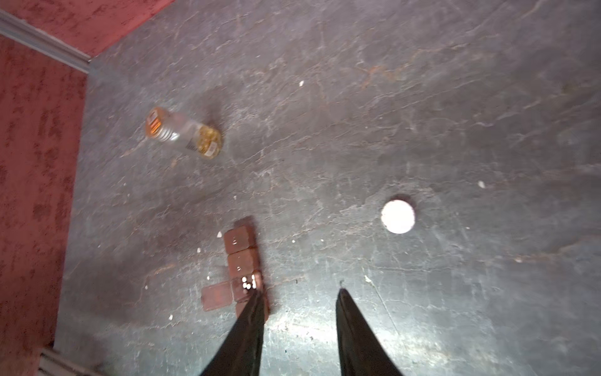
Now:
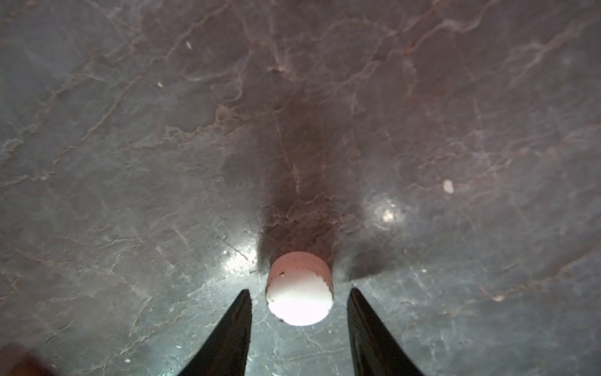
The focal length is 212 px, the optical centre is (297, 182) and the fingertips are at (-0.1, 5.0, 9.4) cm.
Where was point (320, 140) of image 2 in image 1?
[421, 154]
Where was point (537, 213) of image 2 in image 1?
[535, 208]
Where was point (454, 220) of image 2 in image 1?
[485, 202]
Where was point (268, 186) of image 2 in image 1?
[394, 168]
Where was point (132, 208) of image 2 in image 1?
[335, 166]
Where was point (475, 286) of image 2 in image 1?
[501, 247]
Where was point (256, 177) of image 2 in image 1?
[390, 163]
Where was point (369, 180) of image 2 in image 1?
[441, 174]
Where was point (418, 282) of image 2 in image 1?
[464, 234]
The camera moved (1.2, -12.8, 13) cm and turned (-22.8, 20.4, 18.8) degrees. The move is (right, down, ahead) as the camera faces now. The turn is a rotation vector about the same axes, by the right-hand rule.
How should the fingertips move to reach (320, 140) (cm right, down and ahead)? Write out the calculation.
Match in image 1: (421, 154)
Lens distortion: small
With the camera's turn undone = (421, 154) rotated by (22.8, -20.4, -18.8) degrees = (317, 39)
Disparity in y = 39 − 140 = -101 px
Pixels from centre = 39 − 182 = -143 px
Depth = (focal length × move down − pixels from centre × move ahead) / disparity = (212 × (-12.8) − (-143) × 13) / (-101) = (-2713.6 − (-1859)) / (-101) = -854.6 / (-101) = 8.5 cm
Right of the camera = (x − centre x) × depth / focal length = (320 − 297) × 8.5 / 212 = 0.9 cm
Down from the camera = (y − centre y) × depth / focal length = (140 − 182) × 8.5 / 212 = -1.7 cm
From the fingertips = (right, down, depth) − fingertips = (0.9, -1.7, 8.5) − (-0.1, 5.0, 9.4) = (1.0, -6.7, -0.9) cm
Would the fingertips close on that exact spot? no
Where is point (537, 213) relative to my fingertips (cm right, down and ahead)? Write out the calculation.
Match in image 1: (535, 208)
Lens distortion: small
With the camera's turn undone = (535, 208) rotated by (22.8, -20.4, -18.8) degrees = (406, 72)
Disparity in y = 72 − 213 = -141 px
Pixels from centre = 72 − 182 = -110 px
Depth = (focal length × move down − pixels from centre × move ahead) / disparity = (212 × (-12.8) − (-110) × 13) / (-141) = (-2713.6 − (-1430)) / (-141) = -1283.6 / (-141) = 9.1 cm
Right of the camera ≈ 10.4 cm
Down from the camera ≈ 1.2 cm
From the fingertips = (right, down, depth) − fingertips = (10.4, 1.2, 9.1) − (-0.1, 5.0, 9.4) = (10.5, -3.8, -0.3) cm
Would the fingertips close on that exact spot? no
